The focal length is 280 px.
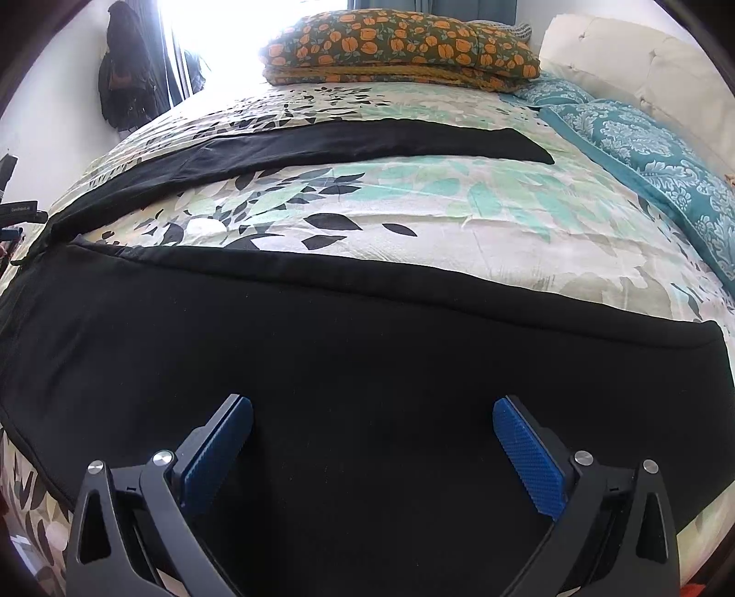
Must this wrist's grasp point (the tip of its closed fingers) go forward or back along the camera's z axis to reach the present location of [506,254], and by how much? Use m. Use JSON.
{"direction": "forward", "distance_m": 0.031}

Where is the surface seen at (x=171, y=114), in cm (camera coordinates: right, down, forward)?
(-80.5, -81.2, 69.6)

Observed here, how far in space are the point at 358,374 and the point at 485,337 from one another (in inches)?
2.26

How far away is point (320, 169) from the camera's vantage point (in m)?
0.24

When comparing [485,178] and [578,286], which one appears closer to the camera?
[578,286]

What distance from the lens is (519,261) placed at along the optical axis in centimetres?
15.7

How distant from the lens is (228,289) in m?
0.13

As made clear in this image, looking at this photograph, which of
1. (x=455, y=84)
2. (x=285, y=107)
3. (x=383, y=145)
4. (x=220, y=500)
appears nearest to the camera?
(x=220, y=500)

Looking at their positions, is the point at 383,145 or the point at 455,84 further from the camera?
the point at 455,84

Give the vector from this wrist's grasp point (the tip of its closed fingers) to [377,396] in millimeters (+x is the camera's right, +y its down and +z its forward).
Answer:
(1, -6, -25)

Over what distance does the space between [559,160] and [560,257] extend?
0.28 m

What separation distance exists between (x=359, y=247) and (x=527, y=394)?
12.0 cm

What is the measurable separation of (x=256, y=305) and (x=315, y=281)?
0.102ft

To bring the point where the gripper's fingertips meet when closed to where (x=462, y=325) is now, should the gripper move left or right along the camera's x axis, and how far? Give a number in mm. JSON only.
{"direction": "right", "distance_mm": 39}

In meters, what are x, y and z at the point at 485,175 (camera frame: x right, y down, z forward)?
(0.114, -0.140, 0.241)

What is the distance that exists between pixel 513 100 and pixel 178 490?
102.1 centimetres

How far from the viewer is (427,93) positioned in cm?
54.4

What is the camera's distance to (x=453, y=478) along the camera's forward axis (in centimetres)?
8.5

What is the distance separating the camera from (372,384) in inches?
4.20

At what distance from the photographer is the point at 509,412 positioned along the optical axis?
0.09 metres

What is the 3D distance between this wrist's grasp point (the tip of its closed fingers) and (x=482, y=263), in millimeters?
95

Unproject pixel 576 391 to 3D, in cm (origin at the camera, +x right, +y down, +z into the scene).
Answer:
(9.2, 3.4, 9.9)

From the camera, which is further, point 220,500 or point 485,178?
point 485,178

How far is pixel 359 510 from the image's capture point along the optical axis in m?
0.08

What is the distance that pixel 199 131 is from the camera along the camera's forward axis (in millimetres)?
400

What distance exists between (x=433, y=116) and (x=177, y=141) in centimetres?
49.0

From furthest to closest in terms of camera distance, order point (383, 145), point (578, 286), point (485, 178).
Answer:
point (383, 145), point (485, 178), point (578, 286)
